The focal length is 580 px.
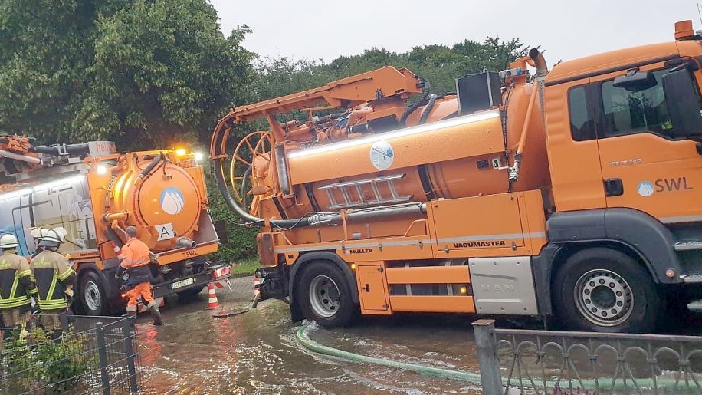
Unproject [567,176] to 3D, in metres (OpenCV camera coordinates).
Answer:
(2.11, -0.21, 5.65)

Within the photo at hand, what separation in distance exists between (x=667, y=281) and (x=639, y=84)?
1.74m

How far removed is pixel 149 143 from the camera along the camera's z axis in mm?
16402

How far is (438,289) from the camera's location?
6559 millimetres

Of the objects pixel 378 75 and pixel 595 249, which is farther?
pixel 378 75

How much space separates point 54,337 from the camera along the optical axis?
6.10 m

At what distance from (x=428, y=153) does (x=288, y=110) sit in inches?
101

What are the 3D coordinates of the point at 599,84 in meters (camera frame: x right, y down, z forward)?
(2.35, -1.06, 5.47)

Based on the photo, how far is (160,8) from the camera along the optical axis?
14755mm

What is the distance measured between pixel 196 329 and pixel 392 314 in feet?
10.5

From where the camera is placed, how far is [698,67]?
16.4ft

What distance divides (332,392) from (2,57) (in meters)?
15.4

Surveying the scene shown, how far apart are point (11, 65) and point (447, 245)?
13.6 metres

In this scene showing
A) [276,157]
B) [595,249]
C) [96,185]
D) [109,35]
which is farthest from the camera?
[109,35]

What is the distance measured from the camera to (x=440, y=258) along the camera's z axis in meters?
6.56

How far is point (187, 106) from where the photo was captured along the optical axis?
1529cm

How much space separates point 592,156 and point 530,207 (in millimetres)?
767

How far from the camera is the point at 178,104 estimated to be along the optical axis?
49.5ft

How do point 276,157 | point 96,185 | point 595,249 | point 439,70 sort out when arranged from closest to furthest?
point 595,249 < point 276,157 < point 96,185 < point 439,70

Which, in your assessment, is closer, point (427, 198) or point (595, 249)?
point (595, 249)

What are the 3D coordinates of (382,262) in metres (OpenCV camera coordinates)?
(0.39, 0.79, 7.03)

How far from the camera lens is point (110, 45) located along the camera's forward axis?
13.9m

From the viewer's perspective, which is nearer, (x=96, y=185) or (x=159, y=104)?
(x=96, y=185)
